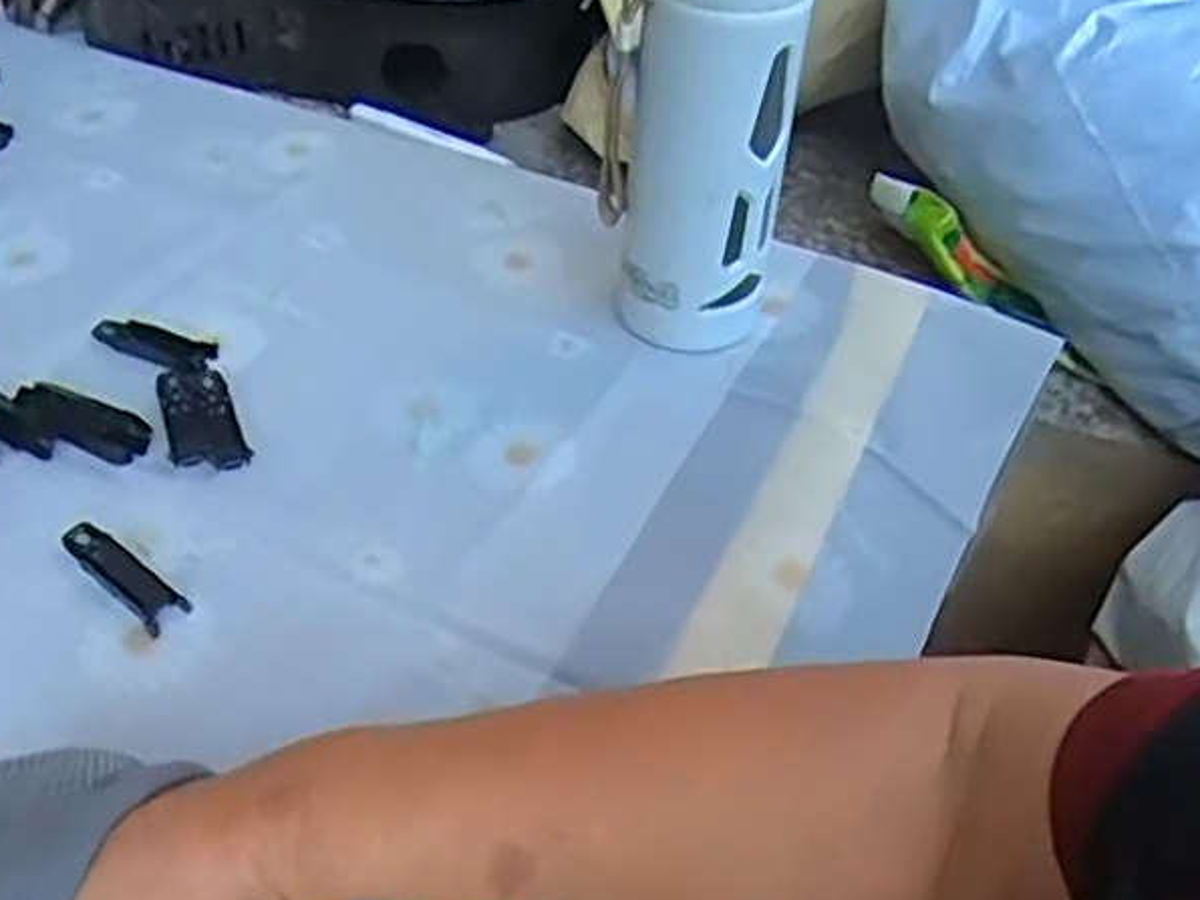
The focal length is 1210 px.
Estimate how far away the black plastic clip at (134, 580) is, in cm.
48.1
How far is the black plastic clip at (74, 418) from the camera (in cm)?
53.6
